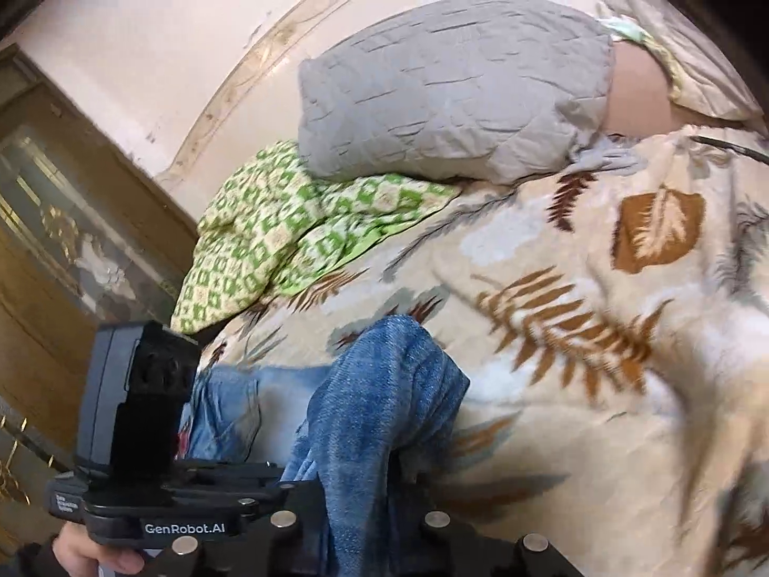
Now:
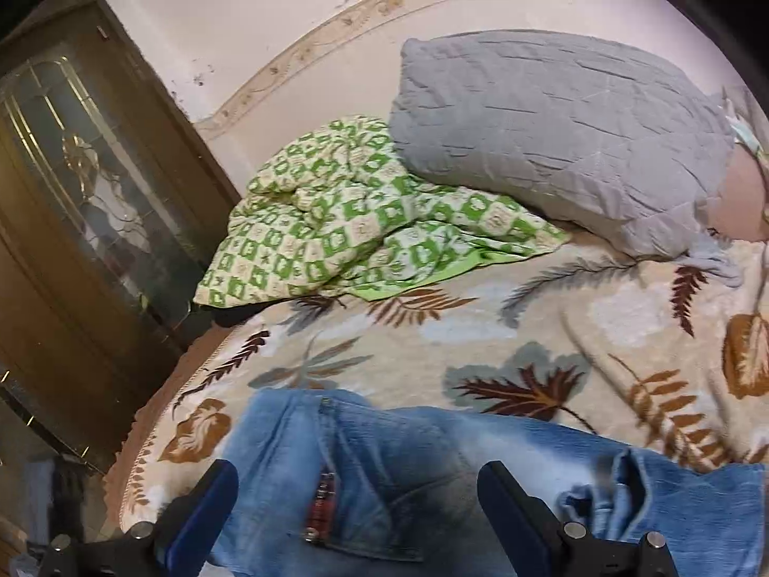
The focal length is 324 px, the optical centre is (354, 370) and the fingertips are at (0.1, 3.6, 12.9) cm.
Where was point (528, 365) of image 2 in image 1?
[393, 308]
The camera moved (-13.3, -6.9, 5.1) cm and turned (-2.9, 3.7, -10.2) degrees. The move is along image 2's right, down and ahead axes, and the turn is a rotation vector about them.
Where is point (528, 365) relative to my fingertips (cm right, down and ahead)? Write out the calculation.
Match in image 1: (393, 308)
Lens distortion: too large to triangulate
Depth by eye ≈ 27.7 cm
Right of the camera ≈ 16.6 cm
Down from the camera ≈ -0.5 cm
From the fingertips = (right, down, depth) - fingertips = (16.6, -0.5, 27.7) - (0.1, 3.6, 12.9) = (16.5, -4.1, 14.8) cm
Would the fingertips close on that exact spot? no
